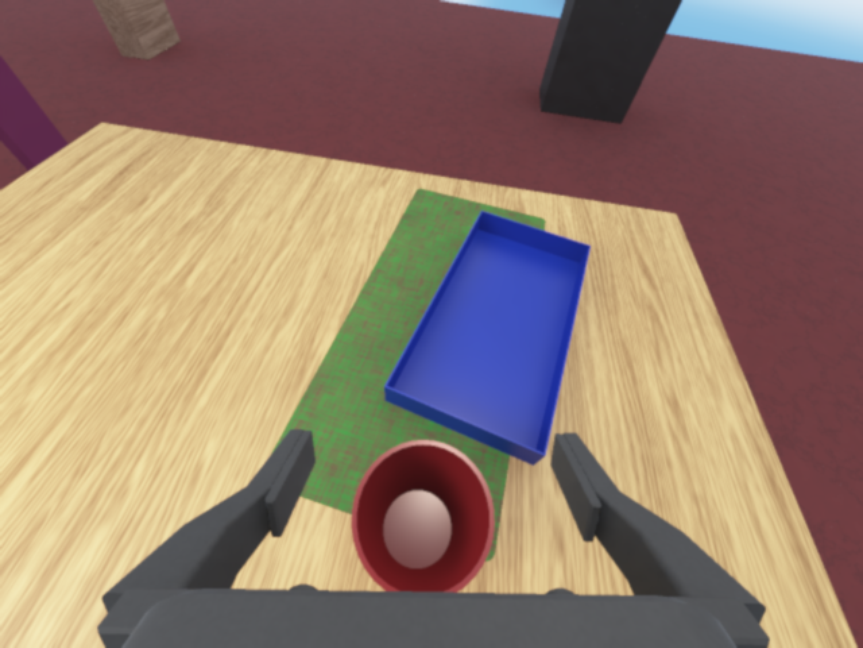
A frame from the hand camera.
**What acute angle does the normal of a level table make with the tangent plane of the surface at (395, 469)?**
9°

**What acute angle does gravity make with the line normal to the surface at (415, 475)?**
81°

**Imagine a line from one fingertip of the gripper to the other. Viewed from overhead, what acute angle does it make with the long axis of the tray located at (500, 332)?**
68°

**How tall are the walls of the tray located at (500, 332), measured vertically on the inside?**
30 mm

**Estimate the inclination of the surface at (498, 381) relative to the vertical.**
90°

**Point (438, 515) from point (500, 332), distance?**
198 mm

